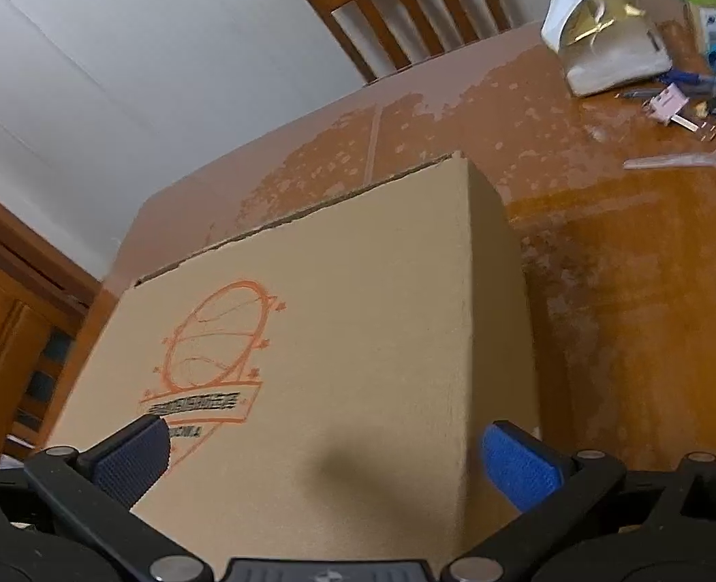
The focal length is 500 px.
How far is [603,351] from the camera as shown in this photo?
269 mm

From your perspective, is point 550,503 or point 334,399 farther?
point 334,399

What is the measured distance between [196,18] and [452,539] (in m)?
1.283

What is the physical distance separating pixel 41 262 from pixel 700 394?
2.281 m

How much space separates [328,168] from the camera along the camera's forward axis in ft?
1.798

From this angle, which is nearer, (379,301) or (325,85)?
(379,301)

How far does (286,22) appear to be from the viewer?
107.9 cm

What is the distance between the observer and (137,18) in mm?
1087

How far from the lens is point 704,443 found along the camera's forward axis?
0.207 m

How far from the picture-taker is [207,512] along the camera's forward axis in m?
0.175

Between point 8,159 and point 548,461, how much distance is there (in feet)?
6.825

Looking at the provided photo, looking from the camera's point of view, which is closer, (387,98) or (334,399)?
(334,399)

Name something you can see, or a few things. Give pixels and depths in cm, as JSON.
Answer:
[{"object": "table", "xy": [686, 349], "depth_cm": 23.9}]

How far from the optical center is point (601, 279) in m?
0.296

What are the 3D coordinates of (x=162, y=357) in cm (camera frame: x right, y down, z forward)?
(-10.5, 3.5, 25.8)

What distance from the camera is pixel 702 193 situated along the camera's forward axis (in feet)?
0.928

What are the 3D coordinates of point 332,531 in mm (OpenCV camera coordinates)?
(-7, 74, 146)

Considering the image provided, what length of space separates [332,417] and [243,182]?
0.521 m
